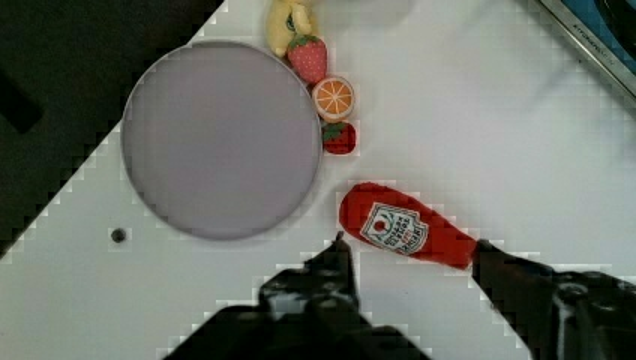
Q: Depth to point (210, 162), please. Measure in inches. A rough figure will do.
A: ~23 inches
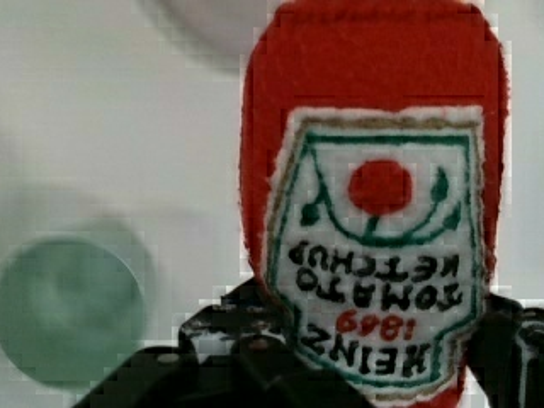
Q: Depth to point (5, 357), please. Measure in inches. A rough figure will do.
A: ~16 inches
